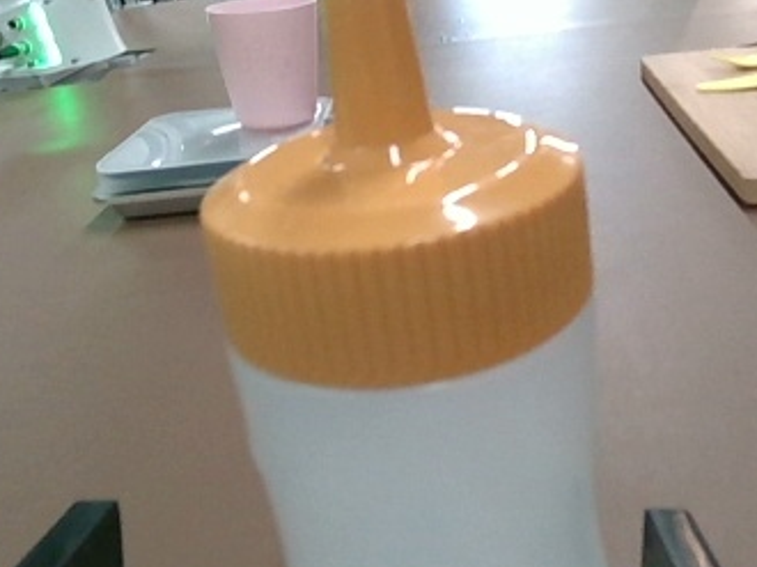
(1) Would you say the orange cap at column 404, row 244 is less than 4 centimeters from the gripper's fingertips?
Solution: no
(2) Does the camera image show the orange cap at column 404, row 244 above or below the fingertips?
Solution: above
